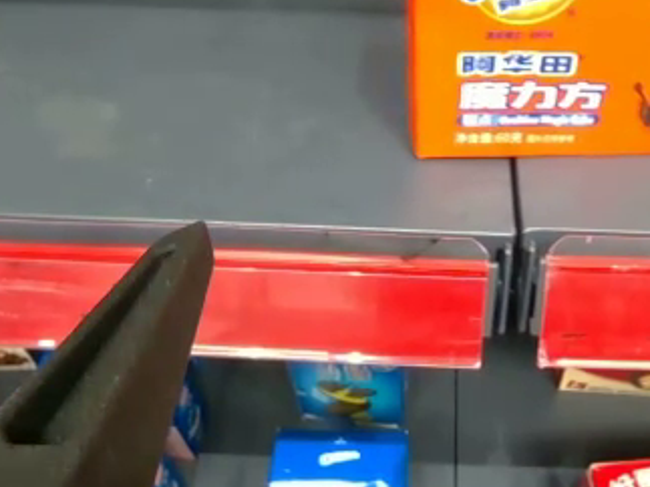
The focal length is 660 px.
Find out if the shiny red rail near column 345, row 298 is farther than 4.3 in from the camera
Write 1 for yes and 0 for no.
1
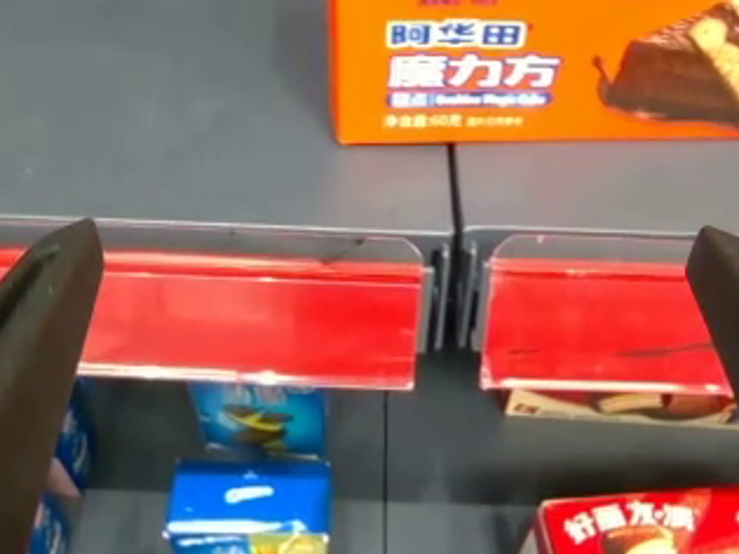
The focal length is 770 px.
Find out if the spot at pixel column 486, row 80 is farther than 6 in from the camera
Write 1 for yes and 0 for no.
1
